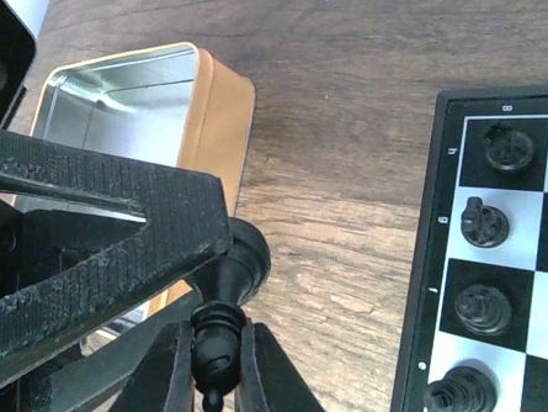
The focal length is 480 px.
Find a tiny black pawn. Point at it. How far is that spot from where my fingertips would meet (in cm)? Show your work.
Where the fingertips would meet: at (213, 351), depth ≈ 9.5 cm
Tiny black pawn: at (507, 146), depth ≈ 19.7 cm
Ahead = object depth - fingertip depth = 19.7 - 9.5 = 10.2 cm
Right of the fingertips ≈ 12.3 cm
Down from the fingertips ≈ -4.7 cm
Total distance = √(ahead² + right² + down²) = √(10.2² + 12.3² + (-4.7)²) = 16.7 cm
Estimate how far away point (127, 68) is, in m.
0.360
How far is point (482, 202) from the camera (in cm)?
19.5
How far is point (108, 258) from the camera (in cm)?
8.7
